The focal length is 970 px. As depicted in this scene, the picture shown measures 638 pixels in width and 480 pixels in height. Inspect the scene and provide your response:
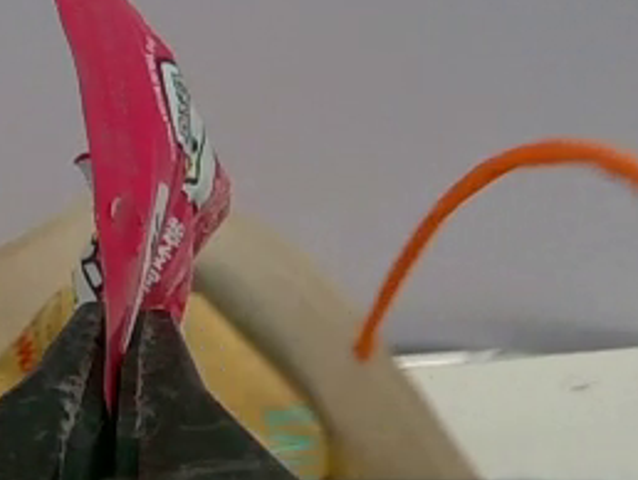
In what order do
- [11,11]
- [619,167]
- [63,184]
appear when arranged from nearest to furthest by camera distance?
[11,11], [63,184], [619,167]

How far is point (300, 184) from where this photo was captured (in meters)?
0.431

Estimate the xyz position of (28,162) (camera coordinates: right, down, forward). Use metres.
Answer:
(-0.118, -0.032, 0.383)

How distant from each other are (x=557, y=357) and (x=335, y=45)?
28.5 centimetres

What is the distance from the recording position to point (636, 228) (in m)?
0.511

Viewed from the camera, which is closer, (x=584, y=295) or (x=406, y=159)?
(x=406, y=159)

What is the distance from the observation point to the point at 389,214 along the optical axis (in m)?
0.461

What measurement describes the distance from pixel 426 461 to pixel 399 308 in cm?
28.5

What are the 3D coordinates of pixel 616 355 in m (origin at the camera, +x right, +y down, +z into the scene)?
(0.168, 0.066, 0.592)

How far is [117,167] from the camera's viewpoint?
131 millimetres

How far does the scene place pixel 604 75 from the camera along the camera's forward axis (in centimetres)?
41.5

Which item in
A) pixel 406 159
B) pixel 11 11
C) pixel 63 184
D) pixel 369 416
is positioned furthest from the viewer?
pixel 406 159

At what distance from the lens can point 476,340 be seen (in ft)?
1.867

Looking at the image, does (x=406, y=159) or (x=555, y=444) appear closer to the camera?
(x=406, y=159)

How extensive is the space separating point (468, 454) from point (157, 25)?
0.303 m

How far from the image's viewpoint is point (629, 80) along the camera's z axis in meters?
0.421

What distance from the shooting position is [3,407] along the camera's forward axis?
97mm

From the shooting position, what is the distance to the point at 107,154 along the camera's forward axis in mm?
131

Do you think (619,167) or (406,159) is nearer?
(406,159)

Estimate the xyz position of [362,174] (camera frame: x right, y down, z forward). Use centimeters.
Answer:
(1.7, -2.9, 43.3)

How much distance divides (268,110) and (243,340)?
5.54 inches

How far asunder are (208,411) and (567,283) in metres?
0.461

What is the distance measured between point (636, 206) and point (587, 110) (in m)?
0.085
